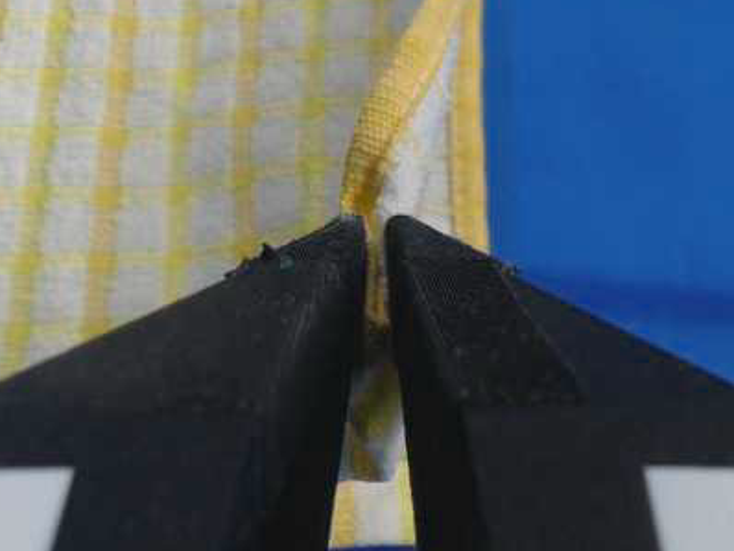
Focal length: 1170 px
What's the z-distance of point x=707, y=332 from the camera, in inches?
9.9in
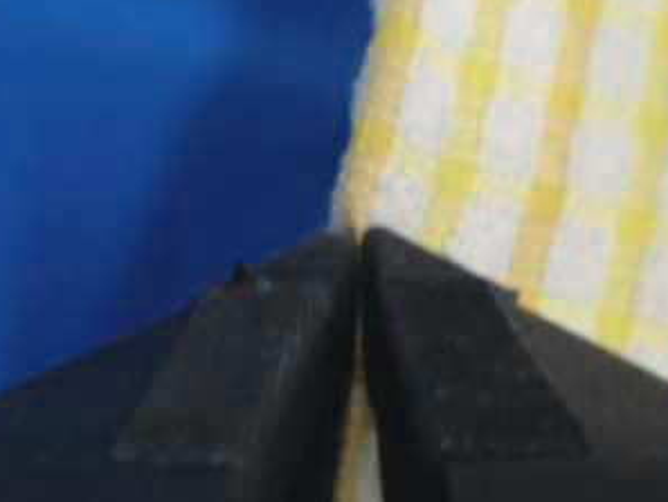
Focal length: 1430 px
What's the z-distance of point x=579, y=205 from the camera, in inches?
7.7in
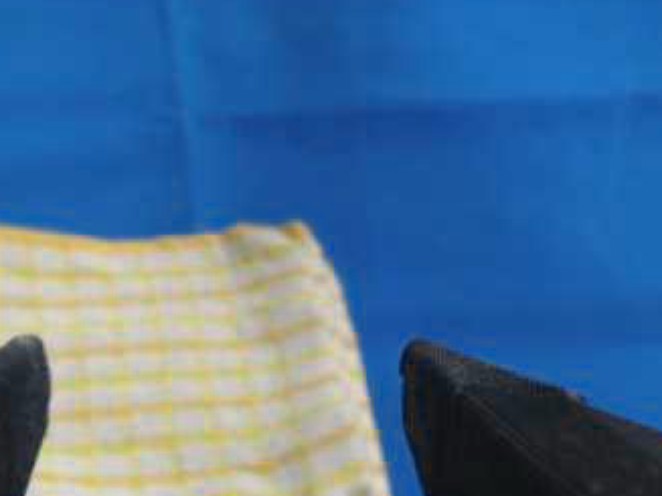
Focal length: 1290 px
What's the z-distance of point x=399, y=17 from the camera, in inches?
23.5in
